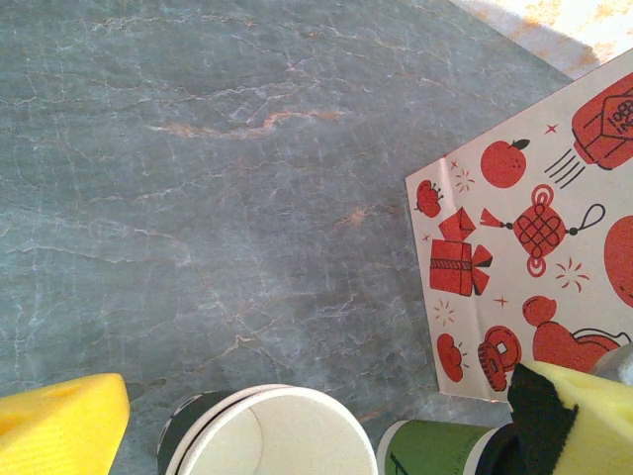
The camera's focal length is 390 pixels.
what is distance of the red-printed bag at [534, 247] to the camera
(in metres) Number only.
0.278
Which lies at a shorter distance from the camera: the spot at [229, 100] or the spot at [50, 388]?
spot at [50, 388]
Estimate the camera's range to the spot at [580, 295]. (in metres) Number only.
0.249
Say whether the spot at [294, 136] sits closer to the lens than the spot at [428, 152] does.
Yes
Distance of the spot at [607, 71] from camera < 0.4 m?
Yes
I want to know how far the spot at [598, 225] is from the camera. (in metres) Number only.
0.240
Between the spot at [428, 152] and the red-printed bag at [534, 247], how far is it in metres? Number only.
0.181
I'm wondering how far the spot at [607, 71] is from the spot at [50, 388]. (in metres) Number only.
0.308
